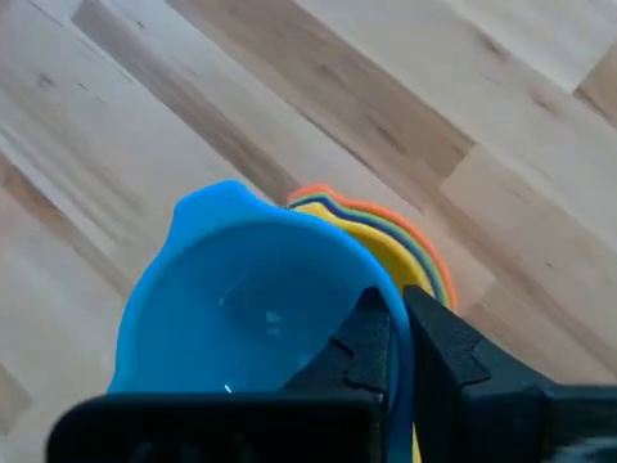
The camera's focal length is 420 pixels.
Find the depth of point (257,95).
22.8 centimeters
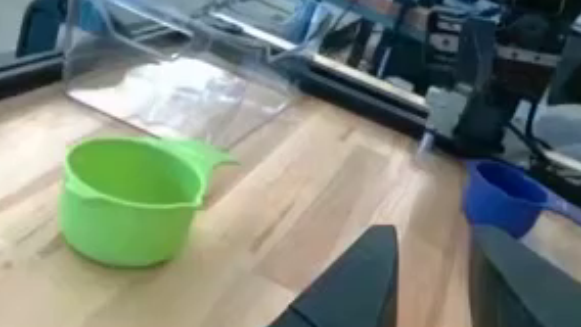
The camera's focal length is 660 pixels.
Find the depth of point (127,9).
52.5 centimeters
